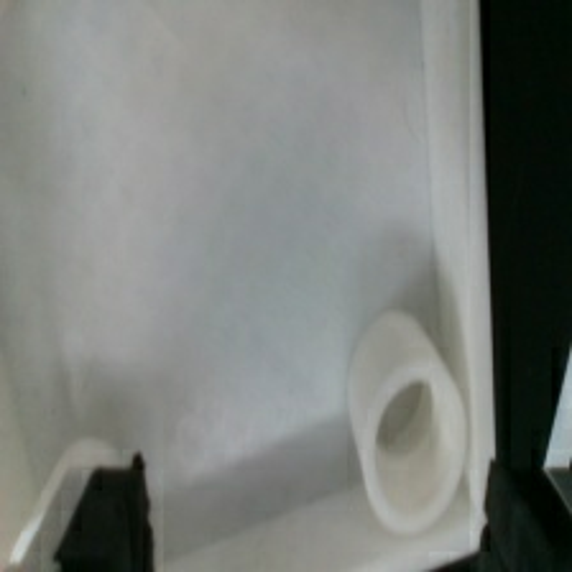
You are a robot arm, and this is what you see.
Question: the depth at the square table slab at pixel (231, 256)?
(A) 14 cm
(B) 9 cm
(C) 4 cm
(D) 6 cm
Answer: A

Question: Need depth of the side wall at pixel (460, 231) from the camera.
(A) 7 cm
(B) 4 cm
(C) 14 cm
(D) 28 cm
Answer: C

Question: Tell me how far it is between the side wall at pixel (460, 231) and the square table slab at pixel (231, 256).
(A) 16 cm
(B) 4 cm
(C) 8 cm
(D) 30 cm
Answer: C

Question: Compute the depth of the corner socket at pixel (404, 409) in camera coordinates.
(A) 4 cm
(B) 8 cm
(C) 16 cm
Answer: C

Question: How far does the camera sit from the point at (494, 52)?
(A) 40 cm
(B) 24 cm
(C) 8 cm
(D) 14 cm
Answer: D

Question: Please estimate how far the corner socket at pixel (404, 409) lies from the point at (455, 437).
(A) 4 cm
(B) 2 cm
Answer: B

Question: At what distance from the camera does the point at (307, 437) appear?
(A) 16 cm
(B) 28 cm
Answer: A

